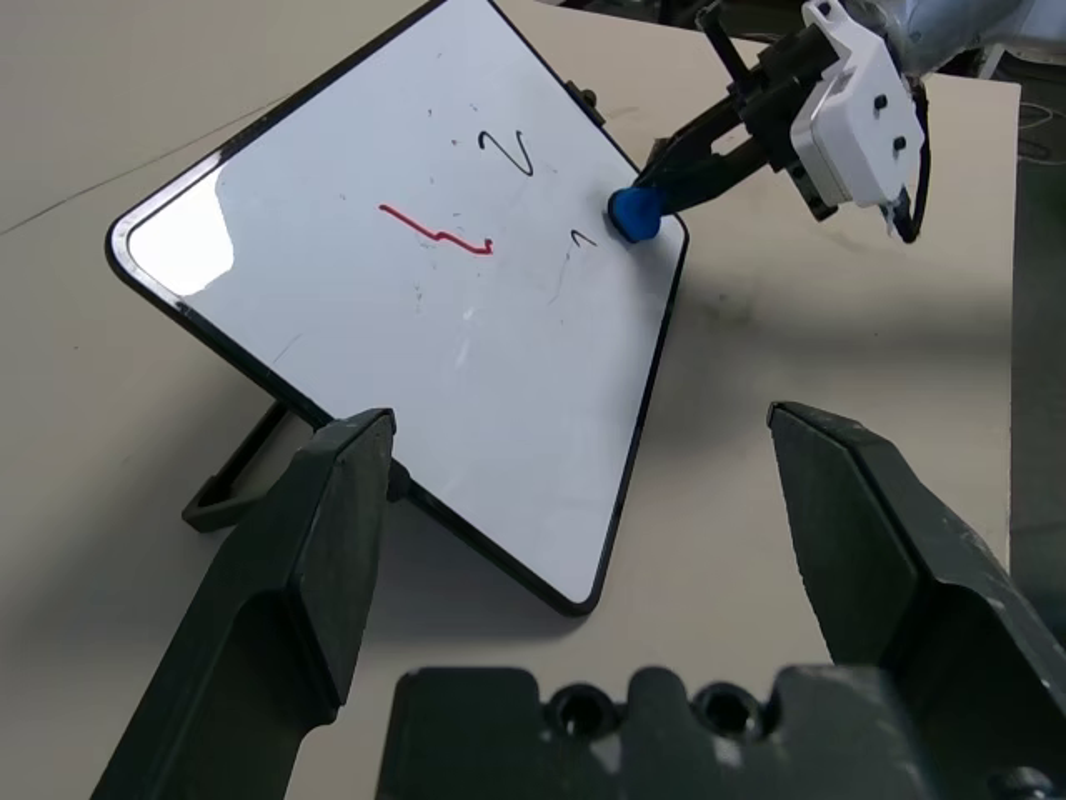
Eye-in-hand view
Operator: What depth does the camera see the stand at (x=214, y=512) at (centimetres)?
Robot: Approx. 26.7cm.
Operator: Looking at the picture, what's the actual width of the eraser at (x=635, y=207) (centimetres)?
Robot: Approx. 3.2cm.
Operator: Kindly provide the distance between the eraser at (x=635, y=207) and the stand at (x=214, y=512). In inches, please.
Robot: Approx. 10.6in.
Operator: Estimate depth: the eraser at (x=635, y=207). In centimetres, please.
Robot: Approx. 37.7cm.
